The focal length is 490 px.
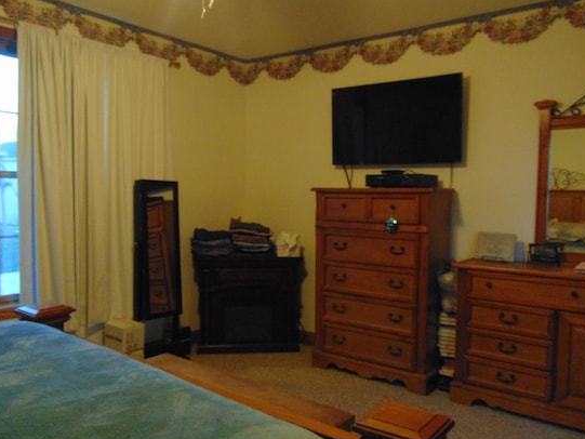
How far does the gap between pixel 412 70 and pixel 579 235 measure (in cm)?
161

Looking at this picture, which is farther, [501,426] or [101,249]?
[101,249]

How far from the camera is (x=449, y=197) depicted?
3411 millimetres

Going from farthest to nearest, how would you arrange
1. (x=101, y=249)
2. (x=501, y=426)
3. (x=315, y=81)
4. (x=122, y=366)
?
(x=315, y=81), (x=101, y=249), (x=501, y=426), (x=122, y=366)

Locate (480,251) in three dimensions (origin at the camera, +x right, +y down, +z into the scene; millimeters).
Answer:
(1237, 210, 3218)

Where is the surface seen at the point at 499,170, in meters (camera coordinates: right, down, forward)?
(1.40, -0.33, 3.32)

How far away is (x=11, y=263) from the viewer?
9.91 feet

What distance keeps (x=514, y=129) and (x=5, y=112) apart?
3.24 m

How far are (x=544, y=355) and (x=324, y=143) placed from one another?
225 cm

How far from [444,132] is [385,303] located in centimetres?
125

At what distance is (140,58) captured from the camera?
3558 mm

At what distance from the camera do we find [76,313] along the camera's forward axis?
3.19 m

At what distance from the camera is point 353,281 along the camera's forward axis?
3.41 m

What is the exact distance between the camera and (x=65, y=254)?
311cm

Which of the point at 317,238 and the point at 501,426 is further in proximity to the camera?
the point at 317,238

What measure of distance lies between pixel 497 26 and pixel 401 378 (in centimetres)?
242

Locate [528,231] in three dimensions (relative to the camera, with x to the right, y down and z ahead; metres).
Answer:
(1.54, 0.08, 3.20)

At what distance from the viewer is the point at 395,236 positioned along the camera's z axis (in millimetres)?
3201

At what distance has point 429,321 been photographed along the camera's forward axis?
3.18 metres

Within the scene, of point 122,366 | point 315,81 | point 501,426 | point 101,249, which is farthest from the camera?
point 315,81

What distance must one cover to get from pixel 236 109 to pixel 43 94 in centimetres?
182

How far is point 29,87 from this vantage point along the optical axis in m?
2.94

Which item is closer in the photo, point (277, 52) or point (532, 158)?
point (532, 158)
